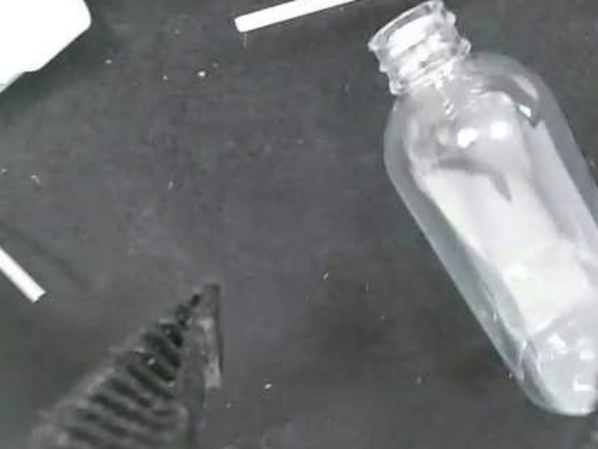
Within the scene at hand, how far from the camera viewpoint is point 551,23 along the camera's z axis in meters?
0.166

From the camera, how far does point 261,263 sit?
19.2 cm

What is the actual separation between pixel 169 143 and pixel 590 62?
11.3 cm

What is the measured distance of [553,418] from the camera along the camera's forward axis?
0.746 feet

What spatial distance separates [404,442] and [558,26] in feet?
0.471

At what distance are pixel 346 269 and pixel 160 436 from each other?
10.7 centimetres

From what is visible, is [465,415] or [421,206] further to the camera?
[465,415]

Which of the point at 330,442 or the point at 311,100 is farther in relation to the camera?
the point at 330,442

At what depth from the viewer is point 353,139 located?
176 mm

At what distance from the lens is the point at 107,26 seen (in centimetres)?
15.9

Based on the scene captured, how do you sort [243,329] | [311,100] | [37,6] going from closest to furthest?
[37,6] → [311,100] → [243,329]

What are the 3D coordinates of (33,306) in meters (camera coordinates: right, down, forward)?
(-0.079, 0.024, 0.193)

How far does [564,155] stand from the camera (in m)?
0.181

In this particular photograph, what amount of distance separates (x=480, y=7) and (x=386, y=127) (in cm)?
3.8

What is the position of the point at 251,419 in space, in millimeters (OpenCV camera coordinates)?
(-16, 65, 218)

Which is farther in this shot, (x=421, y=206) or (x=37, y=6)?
(x=421, y=206)

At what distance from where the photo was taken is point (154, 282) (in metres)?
0.192

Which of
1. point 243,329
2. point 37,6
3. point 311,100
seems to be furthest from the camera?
point 243,329

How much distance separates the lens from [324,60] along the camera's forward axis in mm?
166

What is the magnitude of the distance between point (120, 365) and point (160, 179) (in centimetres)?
8.3

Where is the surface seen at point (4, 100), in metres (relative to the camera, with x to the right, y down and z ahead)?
(-0.075, -0.031, 0.165)

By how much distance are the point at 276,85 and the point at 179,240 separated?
0.053 metres

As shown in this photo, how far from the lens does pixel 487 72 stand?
0.163 m
